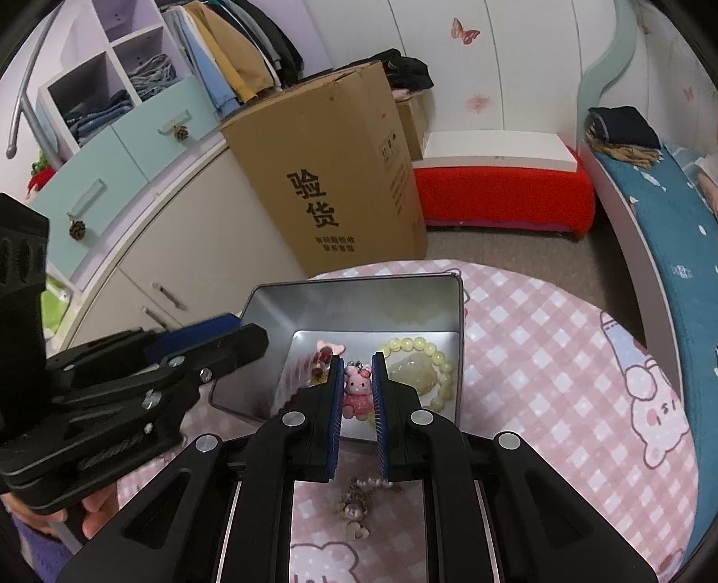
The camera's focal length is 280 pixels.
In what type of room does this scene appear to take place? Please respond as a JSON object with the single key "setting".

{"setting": "bedroom"}

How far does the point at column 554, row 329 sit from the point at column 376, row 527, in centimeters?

Approximately 19 cm

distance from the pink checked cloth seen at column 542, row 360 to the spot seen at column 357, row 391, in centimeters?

Approximately 14 cm

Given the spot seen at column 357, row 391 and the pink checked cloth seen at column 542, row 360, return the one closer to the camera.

The spot seen at column 357, row 391

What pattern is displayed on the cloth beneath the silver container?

Pink and white checks with cartoon animals

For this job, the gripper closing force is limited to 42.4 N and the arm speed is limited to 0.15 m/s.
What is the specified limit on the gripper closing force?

The gripper closing force is limited to 42.4 N.

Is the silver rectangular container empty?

No, the container holds several small items, including a beaded bracelet.

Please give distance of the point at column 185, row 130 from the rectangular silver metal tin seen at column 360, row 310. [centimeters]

Approximately 89 cm

